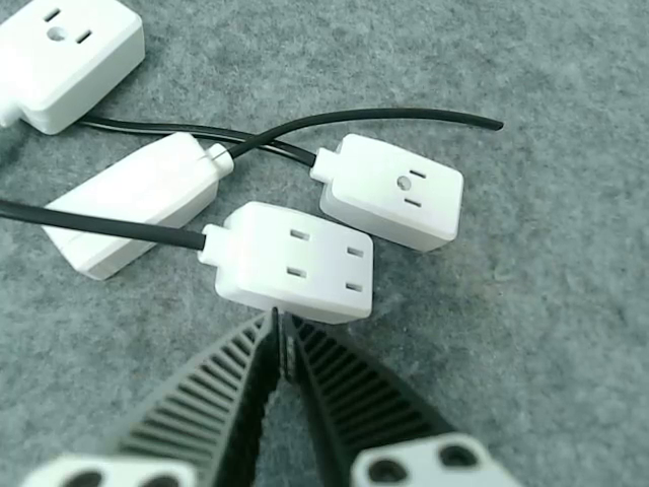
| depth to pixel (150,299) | 15 cm |
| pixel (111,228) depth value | 13 cm |
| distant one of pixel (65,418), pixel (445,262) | pixel (445,262) |
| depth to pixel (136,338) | 15 cm |
